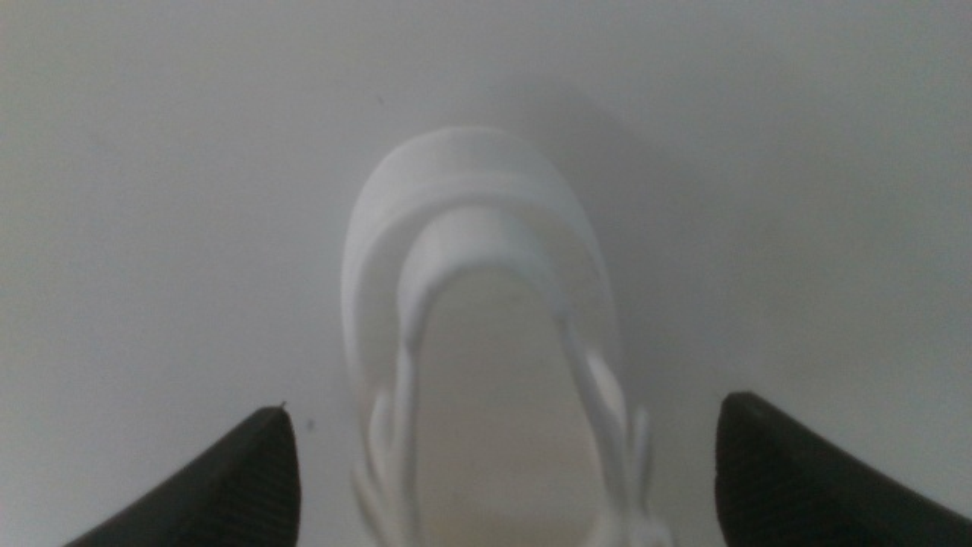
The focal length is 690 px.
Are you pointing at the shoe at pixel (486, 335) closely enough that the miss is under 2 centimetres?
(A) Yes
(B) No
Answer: (A)
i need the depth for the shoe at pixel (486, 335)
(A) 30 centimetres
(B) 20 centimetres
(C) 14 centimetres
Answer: (C)
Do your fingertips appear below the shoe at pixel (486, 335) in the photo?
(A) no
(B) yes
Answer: (B)
